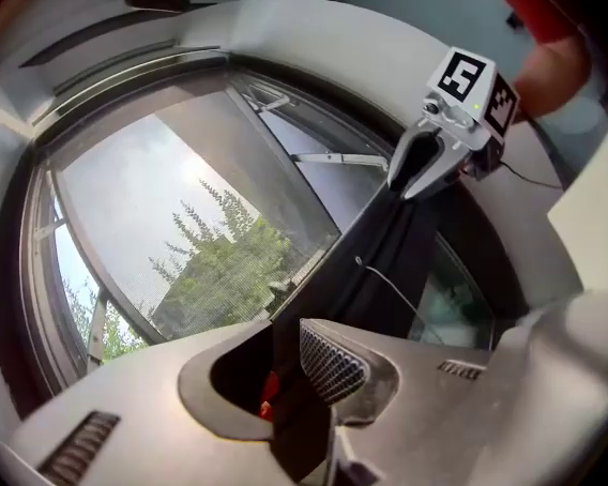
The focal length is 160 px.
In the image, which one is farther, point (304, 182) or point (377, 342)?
point (304, 182)

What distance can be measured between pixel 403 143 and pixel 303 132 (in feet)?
1.239

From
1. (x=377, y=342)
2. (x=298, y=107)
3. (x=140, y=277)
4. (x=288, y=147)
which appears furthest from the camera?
(x=288, y=147)

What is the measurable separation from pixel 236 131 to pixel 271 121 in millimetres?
132

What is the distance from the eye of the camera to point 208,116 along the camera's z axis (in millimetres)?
422

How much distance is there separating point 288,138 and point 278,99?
13.7 centimetres

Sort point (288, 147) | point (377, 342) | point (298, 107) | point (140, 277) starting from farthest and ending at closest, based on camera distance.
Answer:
point (288, 147) > point (298, 107) > point (140, 277) > point (377, 342)

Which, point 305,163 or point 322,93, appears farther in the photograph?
point 305,163

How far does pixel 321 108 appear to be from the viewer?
343 mm

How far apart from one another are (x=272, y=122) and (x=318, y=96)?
0.223 meters

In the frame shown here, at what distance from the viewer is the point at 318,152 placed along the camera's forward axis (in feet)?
1.573

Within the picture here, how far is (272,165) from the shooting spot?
1.790 ft

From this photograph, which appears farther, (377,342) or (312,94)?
(312,94)

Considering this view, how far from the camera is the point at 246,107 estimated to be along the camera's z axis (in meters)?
0.464

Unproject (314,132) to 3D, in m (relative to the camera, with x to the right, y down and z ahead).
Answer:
(0.037, -0.346, 0.447)

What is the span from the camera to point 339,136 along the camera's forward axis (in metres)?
0.400

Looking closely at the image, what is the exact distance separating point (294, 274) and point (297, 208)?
23.7 centimetres

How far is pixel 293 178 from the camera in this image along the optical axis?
566 millimetres

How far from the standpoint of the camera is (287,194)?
0.563m

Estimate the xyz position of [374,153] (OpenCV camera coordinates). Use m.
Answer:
(0.185, -0.230, 0.374)

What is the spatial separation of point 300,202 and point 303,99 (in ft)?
1.111

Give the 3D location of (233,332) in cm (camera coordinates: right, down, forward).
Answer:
(-3.6, 4.7, 7.4)

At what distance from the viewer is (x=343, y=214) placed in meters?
0.598
